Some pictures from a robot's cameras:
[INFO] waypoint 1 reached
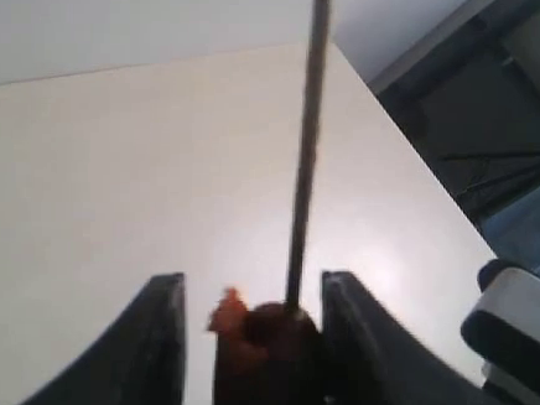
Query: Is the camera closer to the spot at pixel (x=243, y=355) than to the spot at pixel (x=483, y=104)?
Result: yes
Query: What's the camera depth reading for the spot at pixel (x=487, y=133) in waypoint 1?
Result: 330.2 cm
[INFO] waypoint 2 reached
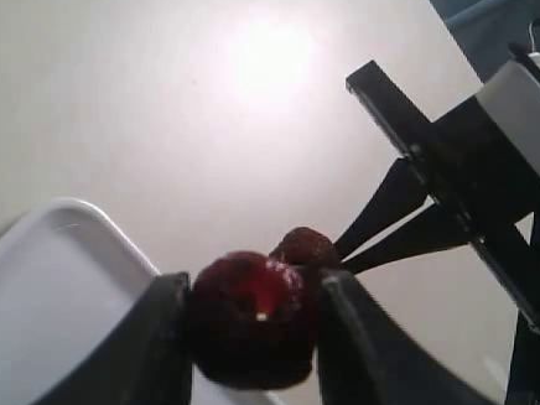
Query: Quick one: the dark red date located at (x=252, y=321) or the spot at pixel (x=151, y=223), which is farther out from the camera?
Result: the spot at pixel (x=151, y=223)
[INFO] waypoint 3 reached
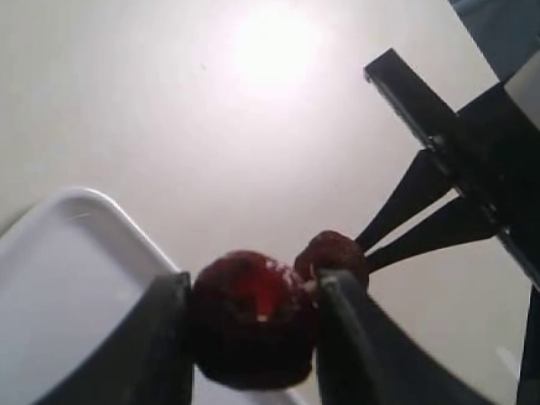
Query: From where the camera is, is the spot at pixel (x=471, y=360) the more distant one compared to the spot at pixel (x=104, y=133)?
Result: yes
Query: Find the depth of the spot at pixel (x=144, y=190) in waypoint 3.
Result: 36.3 cm
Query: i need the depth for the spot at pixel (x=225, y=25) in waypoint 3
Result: 46.4 cm
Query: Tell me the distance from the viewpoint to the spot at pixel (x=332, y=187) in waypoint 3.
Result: 49.7 cm
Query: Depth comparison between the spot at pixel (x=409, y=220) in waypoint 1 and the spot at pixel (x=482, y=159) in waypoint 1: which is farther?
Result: the spot at pixel (x=482, y=159) in waypoint 1
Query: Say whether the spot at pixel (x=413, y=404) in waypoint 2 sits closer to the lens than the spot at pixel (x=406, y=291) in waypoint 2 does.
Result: yes
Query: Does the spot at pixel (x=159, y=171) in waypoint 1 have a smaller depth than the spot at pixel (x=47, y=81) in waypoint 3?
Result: no
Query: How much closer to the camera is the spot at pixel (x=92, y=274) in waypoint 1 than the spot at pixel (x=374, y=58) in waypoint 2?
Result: 19.7 cm
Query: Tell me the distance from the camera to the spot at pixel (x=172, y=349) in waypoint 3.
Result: 9.7 cm
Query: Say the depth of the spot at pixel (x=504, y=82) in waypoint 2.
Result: 24.4 cm
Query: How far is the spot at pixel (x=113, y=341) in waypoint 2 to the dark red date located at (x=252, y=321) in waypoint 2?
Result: 2.6 cm
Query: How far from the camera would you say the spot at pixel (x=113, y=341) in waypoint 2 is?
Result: 9.1 cm
